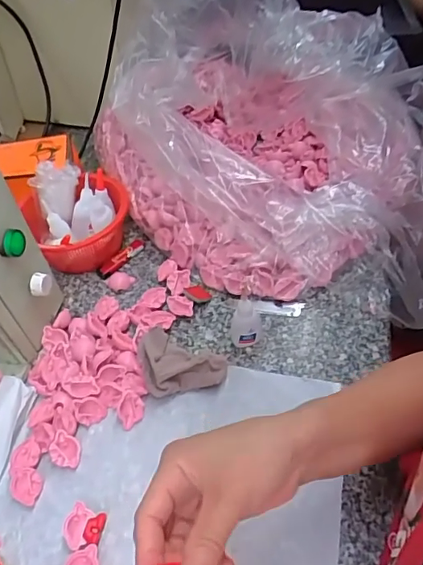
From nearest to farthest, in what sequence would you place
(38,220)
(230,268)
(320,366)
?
(320,366) < (230,268) < (38,220)

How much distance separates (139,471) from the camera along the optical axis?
46.1 cm

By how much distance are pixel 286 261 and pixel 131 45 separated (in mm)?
408

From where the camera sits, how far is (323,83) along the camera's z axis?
682 millimetres

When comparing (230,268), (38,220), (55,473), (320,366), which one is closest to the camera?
(55,473)

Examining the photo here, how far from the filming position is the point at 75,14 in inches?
30.54

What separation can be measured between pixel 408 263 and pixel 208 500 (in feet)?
1.557

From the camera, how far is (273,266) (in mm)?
594

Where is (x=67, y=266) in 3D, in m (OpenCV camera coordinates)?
(-0.190, -0.021, 0.631)

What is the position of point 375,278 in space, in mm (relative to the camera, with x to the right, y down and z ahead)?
(199, -4, 585)

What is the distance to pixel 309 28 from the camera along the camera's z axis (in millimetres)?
697

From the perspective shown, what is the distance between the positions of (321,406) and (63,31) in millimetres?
768

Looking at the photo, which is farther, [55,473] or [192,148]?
[192,148]

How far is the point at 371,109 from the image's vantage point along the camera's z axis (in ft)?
2.466

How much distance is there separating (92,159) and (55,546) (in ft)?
2.003

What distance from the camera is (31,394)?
504mm

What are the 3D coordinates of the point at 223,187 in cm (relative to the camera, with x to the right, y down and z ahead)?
(1.4, -11.6, 59.6)

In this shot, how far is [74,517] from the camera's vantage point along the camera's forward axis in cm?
42.3

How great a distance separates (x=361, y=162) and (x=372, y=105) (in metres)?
0.162

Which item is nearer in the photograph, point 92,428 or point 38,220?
point 92,428

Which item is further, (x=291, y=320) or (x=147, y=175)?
(x=147, y=175)

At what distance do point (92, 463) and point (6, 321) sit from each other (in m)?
0.169

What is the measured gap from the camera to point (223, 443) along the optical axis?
0.287 metres
